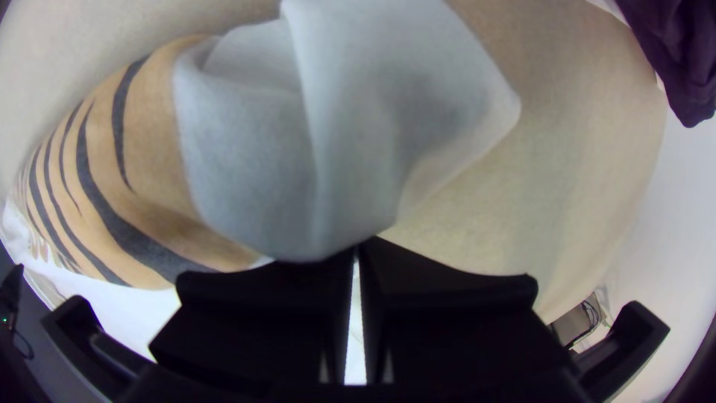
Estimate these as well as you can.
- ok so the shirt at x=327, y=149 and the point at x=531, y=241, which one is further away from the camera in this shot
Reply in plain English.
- It's the point at x=531, y=241.
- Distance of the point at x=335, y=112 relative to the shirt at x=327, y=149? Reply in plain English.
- That's roughly 1.3 centimetres.
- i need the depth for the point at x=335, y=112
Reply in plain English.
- Roughly 8.4 centimetres.
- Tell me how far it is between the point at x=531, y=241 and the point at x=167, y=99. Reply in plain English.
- That's roughly 22.9 centimetres.
